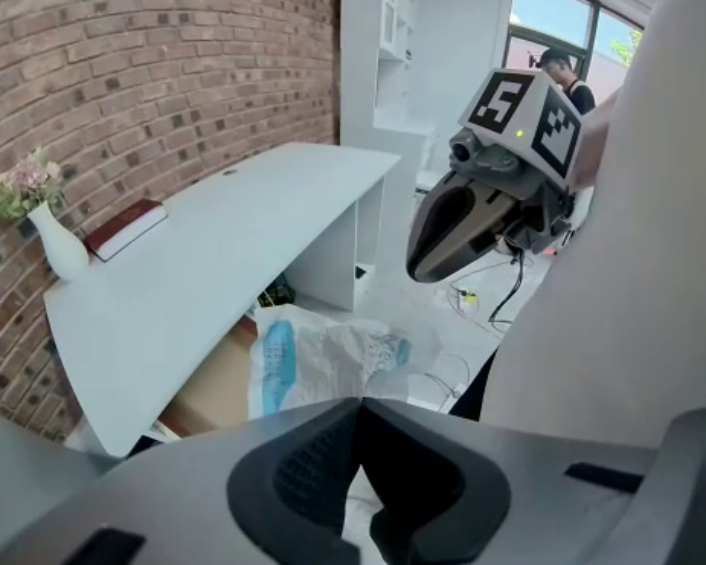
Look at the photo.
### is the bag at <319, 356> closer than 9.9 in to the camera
Yes

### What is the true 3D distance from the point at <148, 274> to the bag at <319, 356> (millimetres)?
About 548 mm

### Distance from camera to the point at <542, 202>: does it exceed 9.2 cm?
Yes

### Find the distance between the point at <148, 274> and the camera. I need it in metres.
About 0.435 m

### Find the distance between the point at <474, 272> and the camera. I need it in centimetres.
About 171.6 cm

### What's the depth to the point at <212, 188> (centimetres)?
About 76.5 cm

